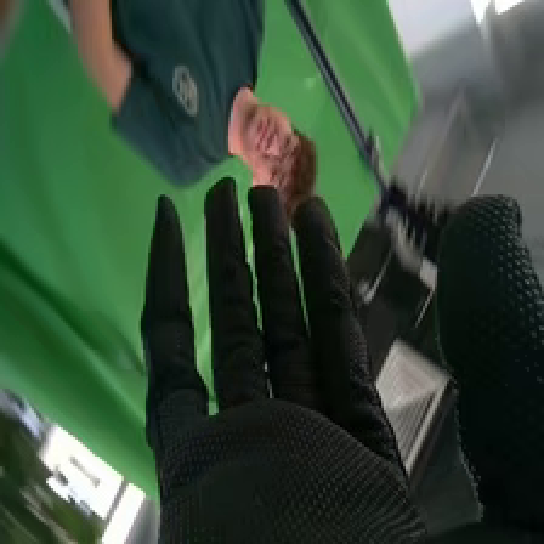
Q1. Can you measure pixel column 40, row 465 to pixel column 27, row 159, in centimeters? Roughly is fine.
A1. 160 centimeters

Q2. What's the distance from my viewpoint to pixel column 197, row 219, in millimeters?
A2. 1285 millimeters

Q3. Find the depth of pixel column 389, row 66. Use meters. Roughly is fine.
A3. 1.55 meters

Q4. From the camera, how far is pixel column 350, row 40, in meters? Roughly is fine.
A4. 1.46 meters

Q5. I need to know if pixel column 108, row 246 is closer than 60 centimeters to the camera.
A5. no

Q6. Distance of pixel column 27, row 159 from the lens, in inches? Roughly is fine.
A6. 42 inches

